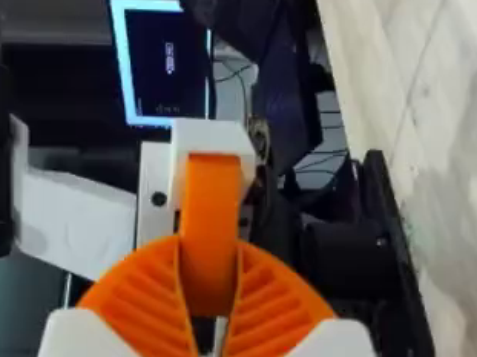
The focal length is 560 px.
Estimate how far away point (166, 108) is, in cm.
249.9
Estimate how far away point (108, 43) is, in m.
3.745
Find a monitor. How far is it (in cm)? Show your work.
Position in the image: (163, 43)
Edge pixels: (118, 62), (207, 62)
Span in the image = 207 - 118 = 89 px
True span: about 36.3 cm
Depth = focal length * true span / span in the image = 560 * 36.3 / 89 = 228.4 cm
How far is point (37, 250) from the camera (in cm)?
35.2
